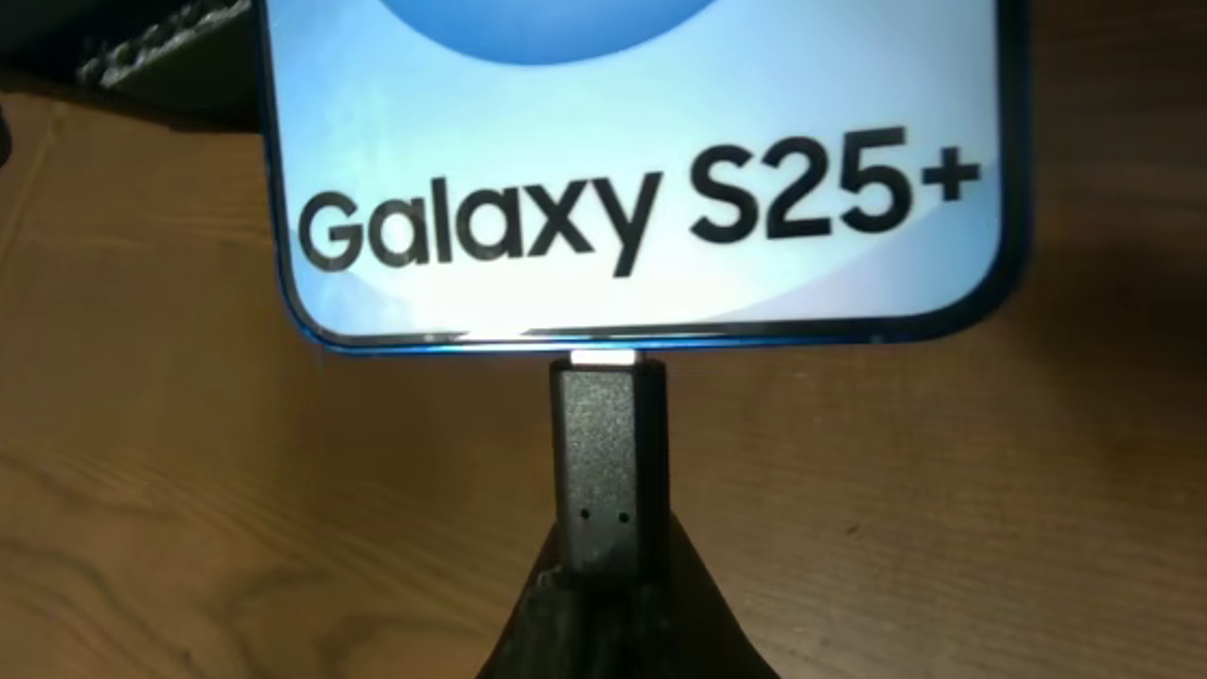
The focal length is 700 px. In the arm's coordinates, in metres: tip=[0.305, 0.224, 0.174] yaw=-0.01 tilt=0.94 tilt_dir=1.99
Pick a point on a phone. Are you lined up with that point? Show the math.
Phone: pixel (641, 137)
Spot straight below the gripper: (855, 596)
Offset right in the picture ≈ 0.027 m (measured parallel to the ground, though from here the point appears left of the landing spot)
Offset up in the picture ≈ 0.035 m
Picture right, in the arm's axes = (cos(yaw), sin(yaw)) = (cos(-0.01), sin(-0.01)) = (1.000, -0.010)
Picture up, in the arm's axes = (-sin(yaw), cos(yaw)) = (0.010, 1.000)
Move = offset right · picture right + offset up · picture up = 0.027 · (1.000, -0.010) + 0.035 · (0.010, 1.000) = (0.027, 0.035) m
New position = tip + move = (0.305, 0.224) + (0.027, 0.035) = (0.332, 0.259) m
Length of the move = √(0.027² + 0.035²) = 0.044 m
Lined up (within 0.02 m)? 0.044 ≥ 0.02, so no
